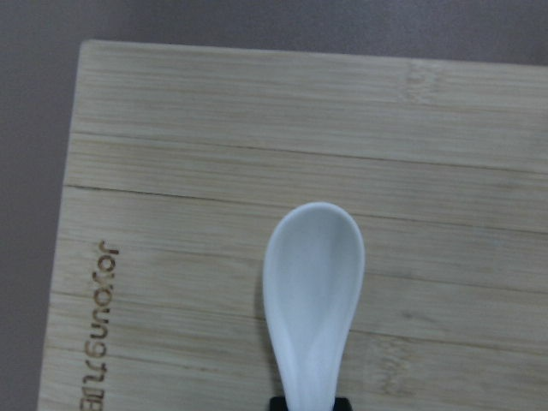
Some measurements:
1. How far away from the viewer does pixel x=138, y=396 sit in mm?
163 millimetres.
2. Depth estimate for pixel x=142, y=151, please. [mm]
It's roughly 168 millimetres from the lens.
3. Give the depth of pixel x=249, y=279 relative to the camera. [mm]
Maybe 161 millimetres.
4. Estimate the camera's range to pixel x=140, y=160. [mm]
Its depth is about 168 millimetres.
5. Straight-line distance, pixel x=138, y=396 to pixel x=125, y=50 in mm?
I get 146 millimetres.
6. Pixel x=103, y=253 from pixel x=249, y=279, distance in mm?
Somewhere around 63 millimetres.
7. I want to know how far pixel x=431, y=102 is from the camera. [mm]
Its depth is about 156 millimetres.
